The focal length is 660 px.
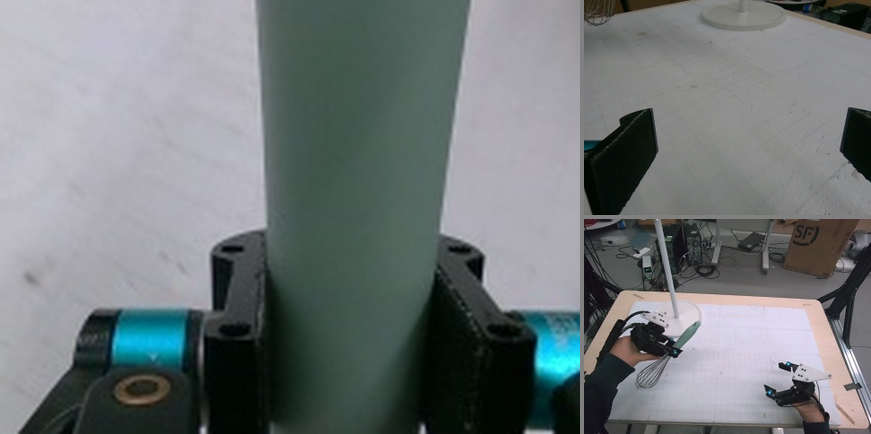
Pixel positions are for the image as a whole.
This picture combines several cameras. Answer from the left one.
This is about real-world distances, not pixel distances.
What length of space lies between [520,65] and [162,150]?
18.4cm

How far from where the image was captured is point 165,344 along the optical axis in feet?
0.260

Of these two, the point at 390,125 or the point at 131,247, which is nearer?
the point at 390,125

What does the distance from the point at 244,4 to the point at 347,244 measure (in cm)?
28.1

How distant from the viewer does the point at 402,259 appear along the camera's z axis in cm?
7.2

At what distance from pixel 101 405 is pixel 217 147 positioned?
23.4 centimetres

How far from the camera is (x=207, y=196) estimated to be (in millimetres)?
282

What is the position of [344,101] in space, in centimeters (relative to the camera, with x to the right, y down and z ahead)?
(0.5, -1.1, 6.4)

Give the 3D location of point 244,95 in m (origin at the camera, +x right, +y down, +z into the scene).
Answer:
(-0.021, -0.055, 0.306)

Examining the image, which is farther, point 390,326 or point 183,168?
point 183,168

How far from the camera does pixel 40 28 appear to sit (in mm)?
307

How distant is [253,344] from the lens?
0.070 m

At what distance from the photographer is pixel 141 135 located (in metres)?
0.290

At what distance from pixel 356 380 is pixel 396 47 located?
3.8 centimetres

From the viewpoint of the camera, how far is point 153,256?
26.7 cm

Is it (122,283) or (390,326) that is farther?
(122,283)

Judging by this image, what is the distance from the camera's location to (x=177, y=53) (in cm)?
31.1
